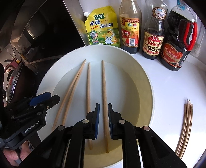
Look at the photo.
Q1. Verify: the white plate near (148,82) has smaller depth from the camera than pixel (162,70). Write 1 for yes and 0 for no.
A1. 1

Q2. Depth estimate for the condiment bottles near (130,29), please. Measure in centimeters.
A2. 16.7

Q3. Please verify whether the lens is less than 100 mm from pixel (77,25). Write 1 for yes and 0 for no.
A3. 0

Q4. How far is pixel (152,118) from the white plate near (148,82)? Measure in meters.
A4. 0.059

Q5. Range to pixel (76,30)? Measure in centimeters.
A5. 20.7

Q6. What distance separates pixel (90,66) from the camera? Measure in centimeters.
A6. 23.5

